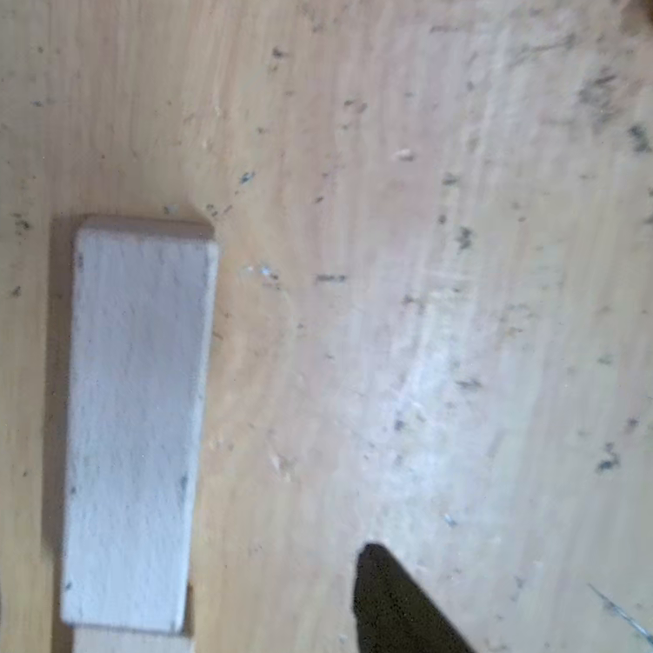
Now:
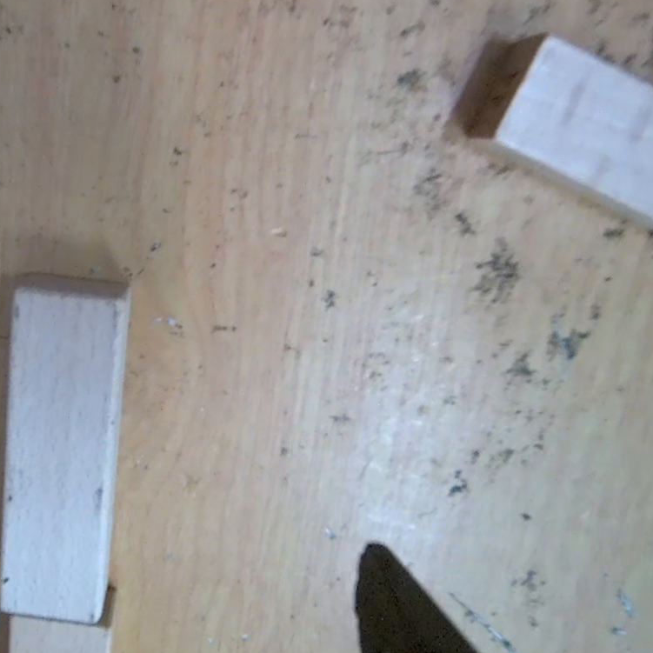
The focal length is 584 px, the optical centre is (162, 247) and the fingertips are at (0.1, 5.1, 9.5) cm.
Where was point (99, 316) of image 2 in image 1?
[186, 265]
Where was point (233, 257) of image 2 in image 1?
[345, 189]
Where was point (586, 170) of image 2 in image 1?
out of view
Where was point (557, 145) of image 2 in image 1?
out of view
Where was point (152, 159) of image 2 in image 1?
[245, 64]
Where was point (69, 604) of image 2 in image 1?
[145, 612]
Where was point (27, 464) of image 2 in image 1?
[94, 449]
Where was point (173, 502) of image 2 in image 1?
[263, 487]
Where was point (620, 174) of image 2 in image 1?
out of view
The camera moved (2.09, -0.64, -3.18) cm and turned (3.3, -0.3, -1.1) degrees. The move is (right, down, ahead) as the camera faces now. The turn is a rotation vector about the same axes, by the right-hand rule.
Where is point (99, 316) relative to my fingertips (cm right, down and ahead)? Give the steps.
Match in image 1: (186, 265)
Lens distortion: small
Corrected for the turn = (186, 265) rotated by (-3.3, 0.3, 1.1) degrees = (188, 299)
Parallax in x = 188 - 99 = 89 px
Pixels from centre = 188 - 162 = 26 px
Depth = (focal length * move right - pixels from centre * move ahead) / parallax = (584 * 2.09 - 26 * (-3.18)) / 89 = (1220.56 - (-82.68)) / 89 = 1303.24 / 89 = 14.6 cm
Right of the camera = (x - centre x) * depth / focal length = (99 - 162) * 14.6 / 584 = -1.6 cm
Down from the camera = (y - centre y) * depth / focal length = (316 - 247) * 14.6 / 584 = 1.7 cm
Offset = (right, down, depth) - fingertips = (-1.6, 1.7, 14.6) - (0.1, 5.1, 9.5) = (-1.7, -3.4, 5.1) cm
If I closed now, would that point be between the fingertips? no
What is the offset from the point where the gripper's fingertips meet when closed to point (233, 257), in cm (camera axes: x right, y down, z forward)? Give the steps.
Match in image 1: (345, 189)
Lens distortion: small
Corrected for the turn = (345, 189) rotated by (-3.3, 0.3, 1.1) degrees = (348, 226)
Parallax in x = 348 - 233 = 115 px
Pixels from centre = 348 - 162 = 186 px
Depth = (focal length * move right - pixels from centre * move ahead) / parallax = (584 * 2.09 - 186 * (-3.18)) / 115 = (1220.56 - (-591.48)) / 115 = 1812.04 / 115 = 15.8 cm
Right of the camera = (x - centre x) * depth / focal length = (233 - 162) * 15.8 / 584 = 1.9 cm
Down from the camera = (y - centre y) * depth / focal length = (257 - 247) * 15.8 / 584 = 0.3 cm
Offset = (right, down, depth) - fingertips = (1.9, 0.3, 15.8) - (0.1, 5.1, 9.5) = (1.8, -4.8, 6.3) cm
If I closed now, would that point be between the fingertips? no
